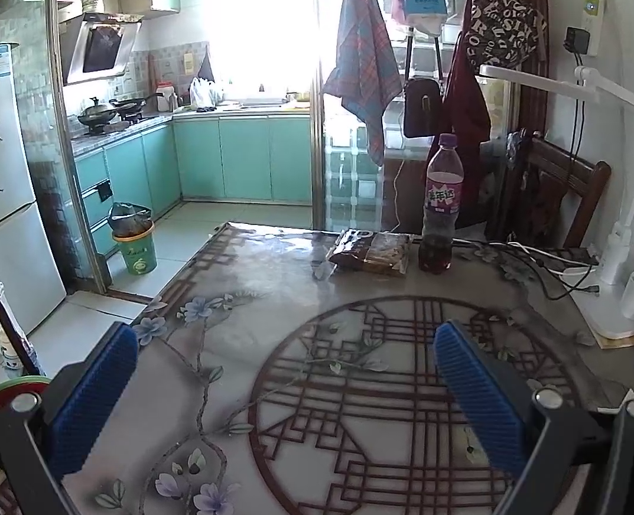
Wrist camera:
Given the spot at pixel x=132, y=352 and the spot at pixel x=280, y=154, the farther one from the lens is the spot at pixel x=280, y=154.
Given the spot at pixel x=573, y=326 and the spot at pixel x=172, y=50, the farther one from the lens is the spot at pixel x=172, y=50.
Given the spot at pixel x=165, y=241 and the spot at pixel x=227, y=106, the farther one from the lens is the spot at pixel x=227, y=106.
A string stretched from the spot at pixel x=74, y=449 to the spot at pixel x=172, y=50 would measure 3.6 metres.
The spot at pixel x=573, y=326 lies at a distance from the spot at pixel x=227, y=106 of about 2.9 metres.
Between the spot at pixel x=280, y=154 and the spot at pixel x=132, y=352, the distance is 2.7 metres.
